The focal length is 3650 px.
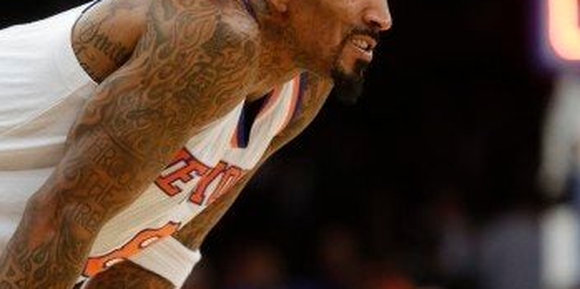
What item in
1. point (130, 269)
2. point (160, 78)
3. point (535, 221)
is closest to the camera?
point (160, 78)

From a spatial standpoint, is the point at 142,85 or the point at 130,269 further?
the point at 130,269

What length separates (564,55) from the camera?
1876cm

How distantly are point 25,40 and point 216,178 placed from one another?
0.56m

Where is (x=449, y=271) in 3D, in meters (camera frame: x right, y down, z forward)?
(1.00, 0.79, 22.81)

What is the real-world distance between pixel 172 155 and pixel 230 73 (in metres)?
0.19

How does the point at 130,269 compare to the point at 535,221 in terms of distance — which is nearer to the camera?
the point at 130,269

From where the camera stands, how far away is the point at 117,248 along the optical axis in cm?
737

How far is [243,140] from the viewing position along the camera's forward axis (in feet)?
24.3

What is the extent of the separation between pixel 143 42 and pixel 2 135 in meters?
0.54

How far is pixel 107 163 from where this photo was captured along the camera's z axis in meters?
6.40

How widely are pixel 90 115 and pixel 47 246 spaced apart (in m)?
0.26

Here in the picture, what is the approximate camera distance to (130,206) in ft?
23.2

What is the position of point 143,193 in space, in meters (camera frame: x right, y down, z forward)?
(-0.28, 0.09, 6.99)

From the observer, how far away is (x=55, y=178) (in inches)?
254

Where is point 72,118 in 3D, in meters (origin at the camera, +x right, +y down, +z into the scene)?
(-0.41, -0.05, 6.86)

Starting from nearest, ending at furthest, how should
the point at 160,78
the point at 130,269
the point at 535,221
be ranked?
the point at 160,78 < the point at 130,269 < the point at 535,221

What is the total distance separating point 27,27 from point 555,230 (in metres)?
18.0

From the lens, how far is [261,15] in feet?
23.1

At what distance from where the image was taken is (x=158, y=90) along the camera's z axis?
6.42 m

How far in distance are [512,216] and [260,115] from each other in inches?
597

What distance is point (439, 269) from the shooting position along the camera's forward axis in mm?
22561

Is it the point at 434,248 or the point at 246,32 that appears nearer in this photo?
the point at 246,32
